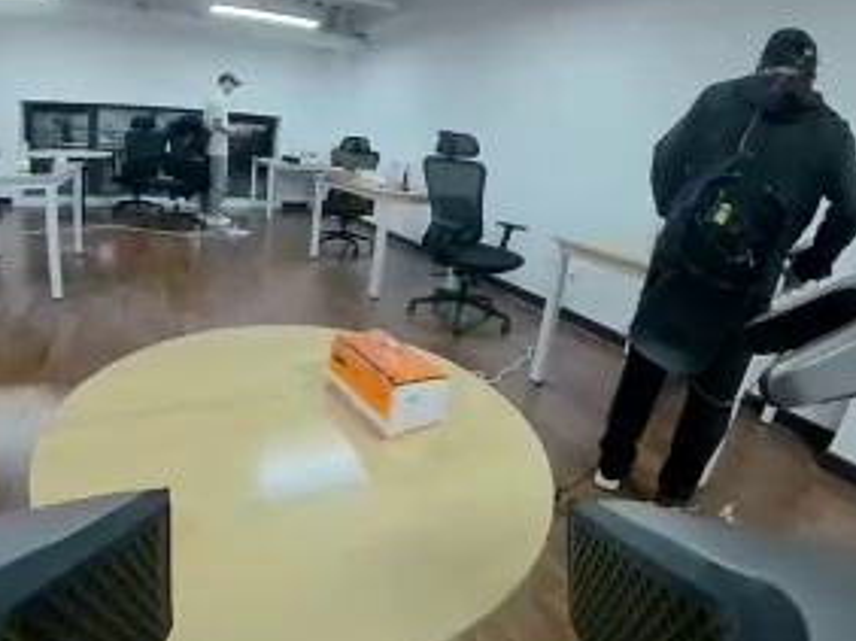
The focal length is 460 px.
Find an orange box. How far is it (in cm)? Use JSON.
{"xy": [393, 378], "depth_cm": 51.8}
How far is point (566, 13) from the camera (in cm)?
299.0
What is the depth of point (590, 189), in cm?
300.5
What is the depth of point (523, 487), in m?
0.46
